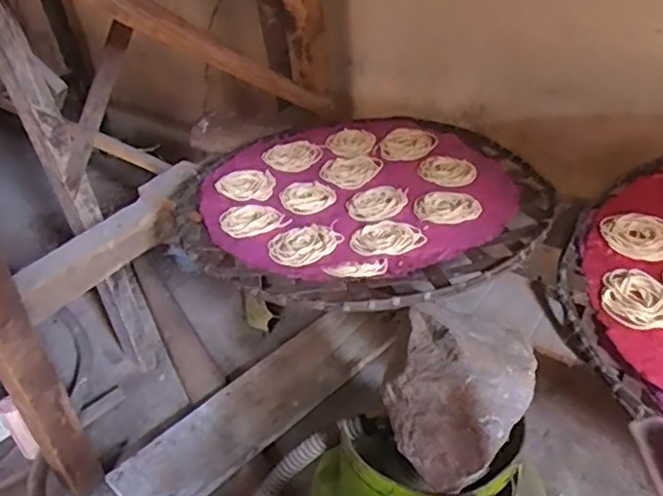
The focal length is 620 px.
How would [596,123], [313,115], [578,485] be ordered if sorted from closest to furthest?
[578,485] → [596,123] → [313,115]

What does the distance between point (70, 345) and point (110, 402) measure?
0.219 metres

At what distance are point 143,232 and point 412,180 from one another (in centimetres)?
35.6

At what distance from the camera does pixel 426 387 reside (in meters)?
0.515

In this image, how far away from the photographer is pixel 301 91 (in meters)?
0.999

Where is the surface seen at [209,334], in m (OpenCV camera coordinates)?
(-0.230, 0.164, 1.178)

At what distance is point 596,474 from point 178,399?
2.163 ft

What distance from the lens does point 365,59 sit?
116.5 cm

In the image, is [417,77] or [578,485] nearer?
[578,485]

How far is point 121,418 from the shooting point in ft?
3.338

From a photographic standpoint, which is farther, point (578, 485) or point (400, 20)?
point (400, 20)

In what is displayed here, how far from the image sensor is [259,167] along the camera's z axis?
80.4cm

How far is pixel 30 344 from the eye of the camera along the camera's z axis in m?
0.724

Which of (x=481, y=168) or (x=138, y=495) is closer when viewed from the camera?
(x=481, y=168)

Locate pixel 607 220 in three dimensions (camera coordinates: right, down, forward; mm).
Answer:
(292, -29, 658)

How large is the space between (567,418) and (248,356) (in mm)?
553

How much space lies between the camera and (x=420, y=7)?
1039 millimetres

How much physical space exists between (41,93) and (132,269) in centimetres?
63.9

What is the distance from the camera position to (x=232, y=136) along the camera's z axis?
0.954 m

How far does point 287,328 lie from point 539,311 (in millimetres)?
642

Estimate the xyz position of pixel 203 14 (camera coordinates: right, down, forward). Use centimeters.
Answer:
(-29.5, -54.1, 143.8)

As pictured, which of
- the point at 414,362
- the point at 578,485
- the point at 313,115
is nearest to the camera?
the point at 414,362

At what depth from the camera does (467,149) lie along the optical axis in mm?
805
